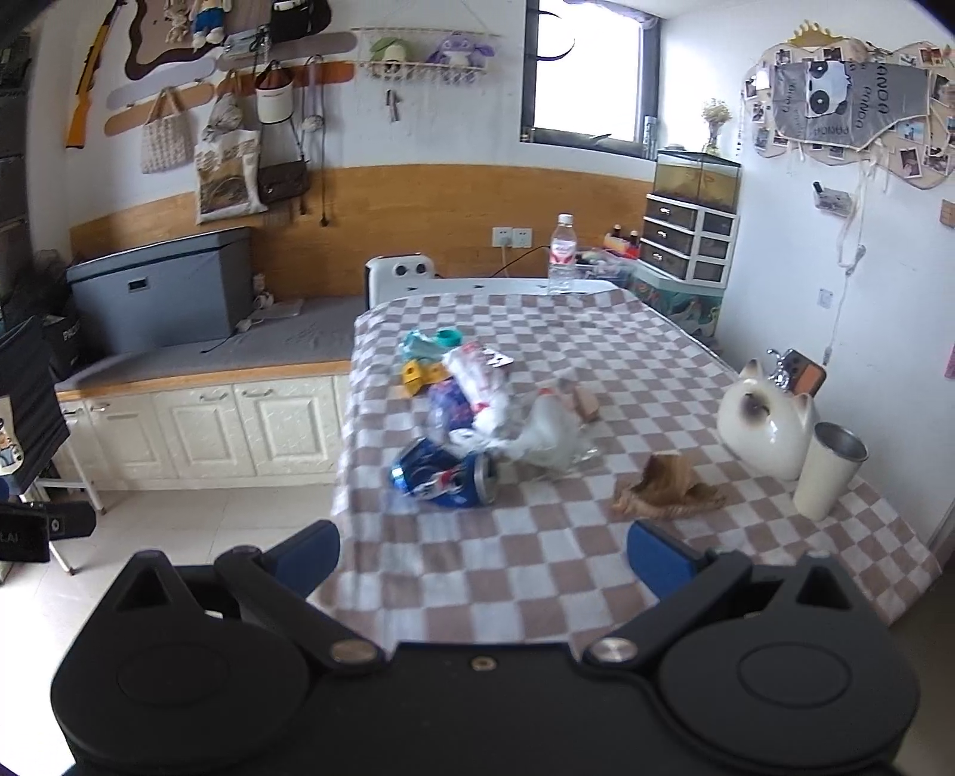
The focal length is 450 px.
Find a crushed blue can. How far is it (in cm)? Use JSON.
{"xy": [425, 473], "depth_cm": 45.0}
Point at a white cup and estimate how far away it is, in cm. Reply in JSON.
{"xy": [837, 453], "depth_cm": 37.8}
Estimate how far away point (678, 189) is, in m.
1.367
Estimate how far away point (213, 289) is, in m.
1.268
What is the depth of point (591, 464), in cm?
51.9
